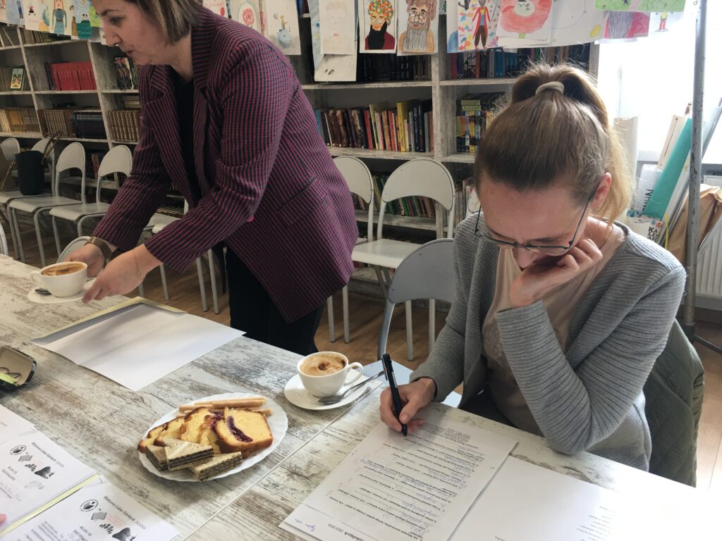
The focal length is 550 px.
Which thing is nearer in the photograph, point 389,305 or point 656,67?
point 389,305

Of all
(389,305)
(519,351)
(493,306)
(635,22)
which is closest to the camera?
(519,351)

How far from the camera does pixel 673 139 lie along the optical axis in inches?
84.4

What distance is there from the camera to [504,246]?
2.71ft

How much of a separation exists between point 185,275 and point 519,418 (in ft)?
10.6

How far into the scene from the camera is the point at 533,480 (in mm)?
723

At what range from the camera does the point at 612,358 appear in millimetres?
825

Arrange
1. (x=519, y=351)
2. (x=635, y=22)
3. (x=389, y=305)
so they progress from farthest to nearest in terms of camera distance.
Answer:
(x=635, y=22) → (x=389, y=305) → (x=519, y=351)

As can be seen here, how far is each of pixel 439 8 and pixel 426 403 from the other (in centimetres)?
197

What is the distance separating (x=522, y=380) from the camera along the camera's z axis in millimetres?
829

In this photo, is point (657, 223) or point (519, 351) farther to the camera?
point (657, 223)

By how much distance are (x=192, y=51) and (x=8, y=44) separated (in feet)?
14.3

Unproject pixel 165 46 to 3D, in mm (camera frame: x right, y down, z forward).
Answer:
(-413, -473, 1164)

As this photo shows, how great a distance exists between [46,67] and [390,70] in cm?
317

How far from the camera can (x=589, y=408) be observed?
80 cm

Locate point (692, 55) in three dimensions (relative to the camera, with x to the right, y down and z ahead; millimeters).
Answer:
(1410, -916, 2344)

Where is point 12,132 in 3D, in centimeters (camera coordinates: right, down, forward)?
(-307, -121, 486)

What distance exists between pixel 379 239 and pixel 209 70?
5.42ft

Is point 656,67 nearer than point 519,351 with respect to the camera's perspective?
No

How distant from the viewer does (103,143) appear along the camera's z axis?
174 inches

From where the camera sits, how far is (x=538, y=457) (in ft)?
2.53

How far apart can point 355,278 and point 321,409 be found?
2354mm

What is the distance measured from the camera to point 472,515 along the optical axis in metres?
0.68
